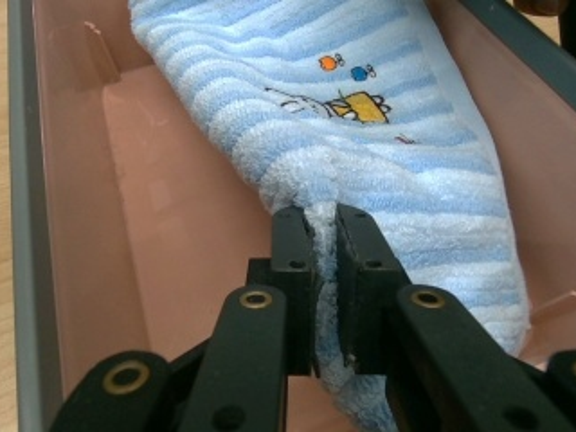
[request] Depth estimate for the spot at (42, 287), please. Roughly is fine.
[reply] 4 in
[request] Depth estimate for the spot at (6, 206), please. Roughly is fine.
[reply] 8 in
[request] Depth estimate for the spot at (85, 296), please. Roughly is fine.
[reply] 4 in
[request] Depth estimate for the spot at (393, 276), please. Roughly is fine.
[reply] 3 in
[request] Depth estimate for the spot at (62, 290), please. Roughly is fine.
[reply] 4 in
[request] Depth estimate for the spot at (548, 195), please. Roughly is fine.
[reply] 6 in
